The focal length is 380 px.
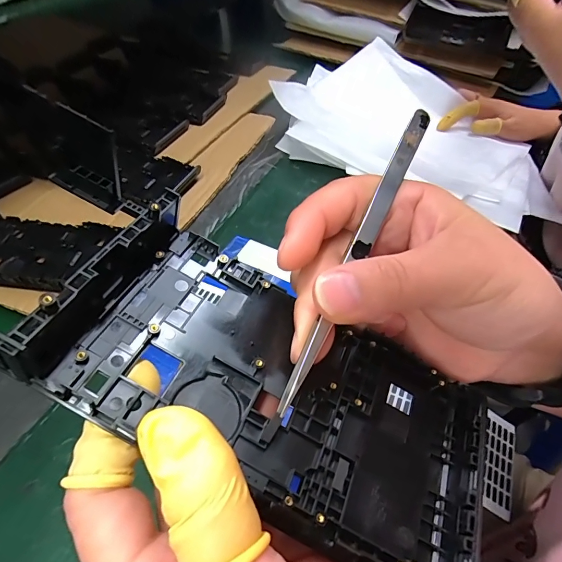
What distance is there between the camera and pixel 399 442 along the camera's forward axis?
5.29 inches

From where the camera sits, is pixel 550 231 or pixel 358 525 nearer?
pixel 358 525

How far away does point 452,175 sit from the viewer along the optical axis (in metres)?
0.416

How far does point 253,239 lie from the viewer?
365 mm

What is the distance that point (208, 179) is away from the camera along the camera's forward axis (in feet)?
1.397

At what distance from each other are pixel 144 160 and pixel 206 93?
189mm

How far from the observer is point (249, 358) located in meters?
0.134

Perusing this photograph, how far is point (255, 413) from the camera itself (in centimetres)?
12.3

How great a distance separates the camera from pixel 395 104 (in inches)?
21.38

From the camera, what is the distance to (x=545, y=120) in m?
0.509

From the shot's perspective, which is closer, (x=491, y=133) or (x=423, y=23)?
(x=491, y=133)

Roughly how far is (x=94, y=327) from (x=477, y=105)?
0.552 metres

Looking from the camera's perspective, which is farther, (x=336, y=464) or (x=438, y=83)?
(x=438, y=83)

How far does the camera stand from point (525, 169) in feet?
1.508

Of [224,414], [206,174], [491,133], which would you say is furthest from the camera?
[491,133]

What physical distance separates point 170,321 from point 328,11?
29.54 inches

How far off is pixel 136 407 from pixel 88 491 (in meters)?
0.024

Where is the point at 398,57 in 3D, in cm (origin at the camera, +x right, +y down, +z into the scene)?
(16.3, -31.2, 53.6)

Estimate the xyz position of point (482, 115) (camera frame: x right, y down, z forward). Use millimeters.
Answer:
(266, -218, 507)

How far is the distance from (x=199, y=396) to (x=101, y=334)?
3.7 cm

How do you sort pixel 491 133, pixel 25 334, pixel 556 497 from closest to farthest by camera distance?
pixel 25 334 → pixel 556 497 → pixel 491 133

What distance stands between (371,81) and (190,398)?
556 millimetres

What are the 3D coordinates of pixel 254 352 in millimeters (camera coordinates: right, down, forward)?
(-9, 25, 136)
